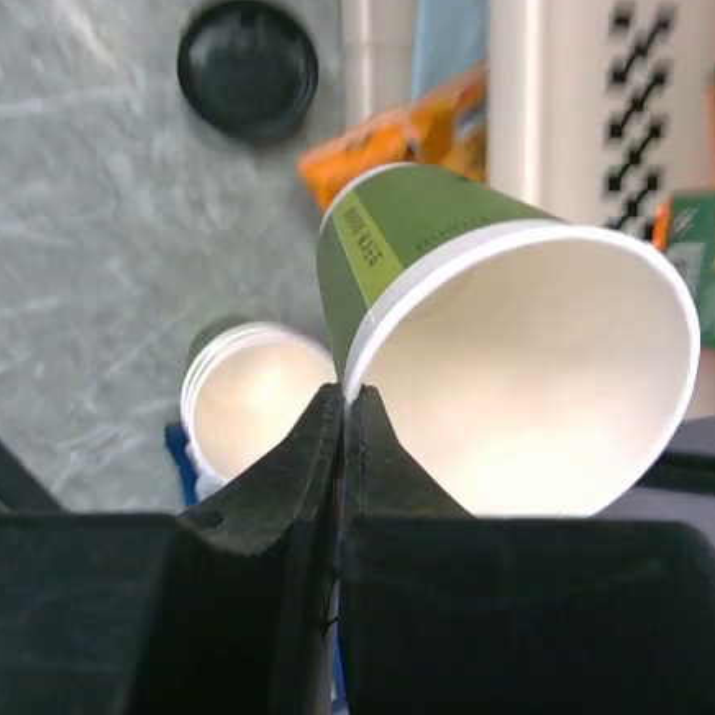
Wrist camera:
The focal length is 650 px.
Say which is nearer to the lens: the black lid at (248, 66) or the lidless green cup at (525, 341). lidless green cup
